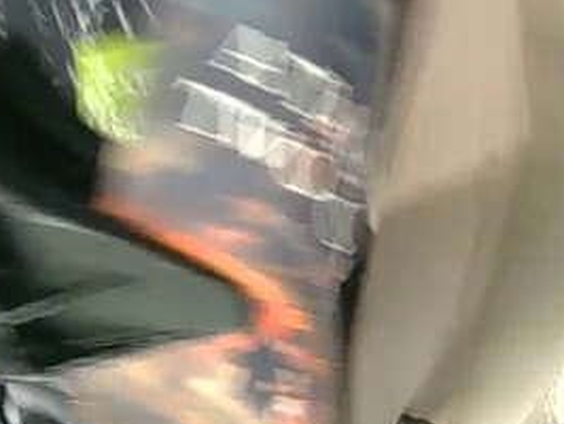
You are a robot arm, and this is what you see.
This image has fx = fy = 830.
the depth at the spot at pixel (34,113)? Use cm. 27.3 cm.
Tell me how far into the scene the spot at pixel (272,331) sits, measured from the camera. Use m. 0.231 m.
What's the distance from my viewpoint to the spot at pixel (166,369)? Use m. 0.256 m.
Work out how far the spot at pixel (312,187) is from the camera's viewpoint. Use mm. 215 mm.
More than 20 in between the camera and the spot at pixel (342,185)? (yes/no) No.
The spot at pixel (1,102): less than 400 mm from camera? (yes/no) Yes.
